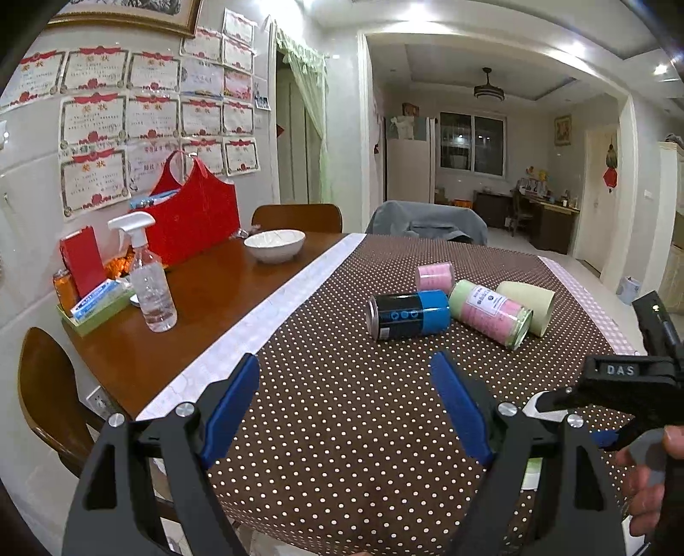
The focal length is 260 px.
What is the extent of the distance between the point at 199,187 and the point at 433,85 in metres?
4.871

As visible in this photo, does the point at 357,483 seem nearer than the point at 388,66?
Yes

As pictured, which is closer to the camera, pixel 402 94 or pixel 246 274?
pixel 246 274

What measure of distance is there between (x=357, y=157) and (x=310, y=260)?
192.4 cm

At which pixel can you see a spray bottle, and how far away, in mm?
(147,282), 365 mm

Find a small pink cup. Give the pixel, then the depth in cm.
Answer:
[434, 277], 46.5 cm

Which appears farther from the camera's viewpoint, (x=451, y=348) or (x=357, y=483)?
(x=451, y=348)

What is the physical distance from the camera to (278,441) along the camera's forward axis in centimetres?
22.5

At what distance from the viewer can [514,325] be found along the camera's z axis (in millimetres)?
307

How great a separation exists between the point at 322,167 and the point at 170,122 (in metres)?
1.669

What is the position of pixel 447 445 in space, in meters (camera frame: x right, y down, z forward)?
(0.101, 0.155, 0.209)

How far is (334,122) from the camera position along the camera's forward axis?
211.9 centimetres

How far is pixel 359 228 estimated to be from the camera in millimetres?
2533

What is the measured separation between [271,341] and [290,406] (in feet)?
0.424

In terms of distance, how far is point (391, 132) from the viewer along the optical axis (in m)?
3.346

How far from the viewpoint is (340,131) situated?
2145 mm

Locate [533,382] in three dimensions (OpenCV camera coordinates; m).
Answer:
(0.254, 0.128, 0.269)

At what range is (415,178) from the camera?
11.595 ft

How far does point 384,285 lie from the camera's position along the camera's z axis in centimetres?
54.0
